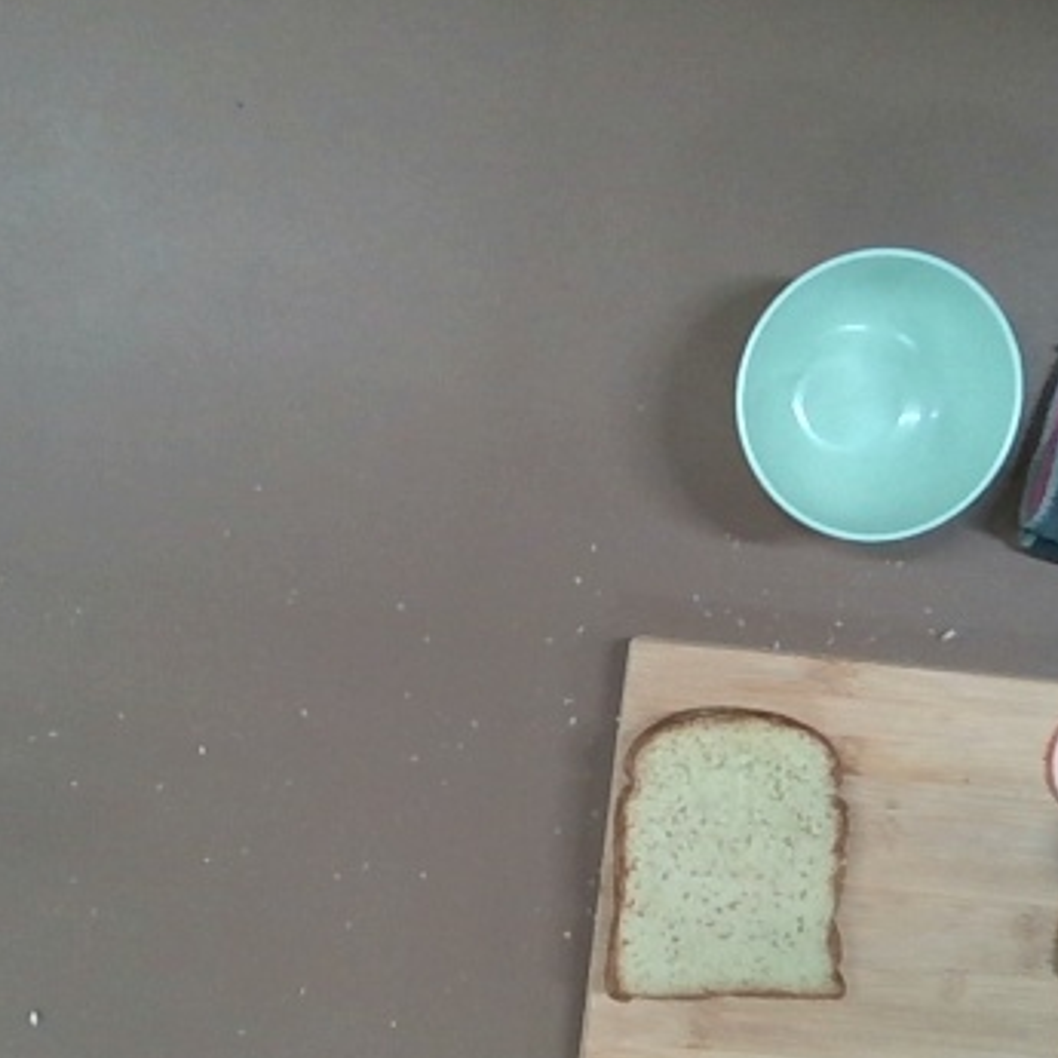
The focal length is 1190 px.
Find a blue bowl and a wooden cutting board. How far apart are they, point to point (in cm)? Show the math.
Blue bowl: at (878, 372), depth ≈ 53.2 cm
Wooden cutting board: at (967, 857), depth ≈ 57.6 cm
Difference in the image plane ≈ 23.1 cm
Depth difference = 57.6 − 53.2 = 4.4 cm
Straight-line distance = √(difference in the image plane² + depth difference²) = √(23.1² + 4.4²) = 23.5 cm
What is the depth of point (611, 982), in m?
0.581
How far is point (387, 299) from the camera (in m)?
0.545
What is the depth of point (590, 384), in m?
0.551
